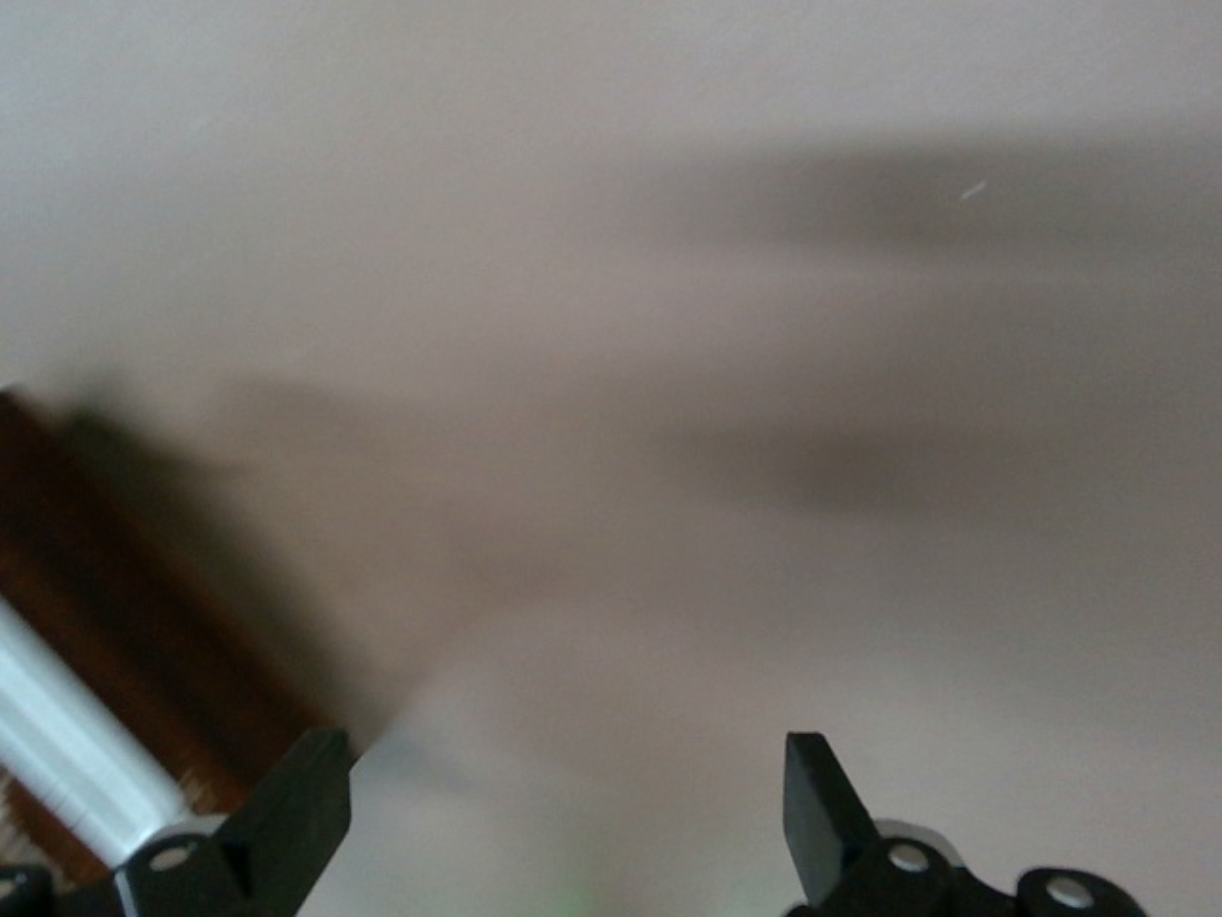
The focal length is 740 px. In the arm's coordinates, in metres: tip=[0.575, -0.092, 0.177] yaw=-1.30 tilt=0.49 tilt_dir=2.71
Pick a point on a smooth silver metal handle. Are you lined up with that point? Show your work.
Smooth silver metal handle: pixel (69, 757)
Where the gripper would land: (723, 385)
Gap right in the picture ≈ -0.347 m
Gap up in the picture ≈ -0.230 m
Picture right, in the arm's axes = (cos(yaw), sin(yaw)) = (cos(-1.30), sin(-1.30)) = (0.267, -0.964)
Picture up, in the arm's axes = (-sin(yaw), cos(yaw)) = (0.964, 0.267)
Move = gap right × picture right + gap up × picture up = -0.347 × (0.267, -0.964) + (-0.230) × (0.964, 0.267) = (-0.314, 0.273) m
New position = tip + move = (0.575, -0.092) + (-0.314, 0.273) = (0.261, 0.181) m
Distance to move = √((-0.314)² + 0.273²) = 0.416 m
Lined up (within 0.02 m)? 0.416 ≥ 0.02, so no
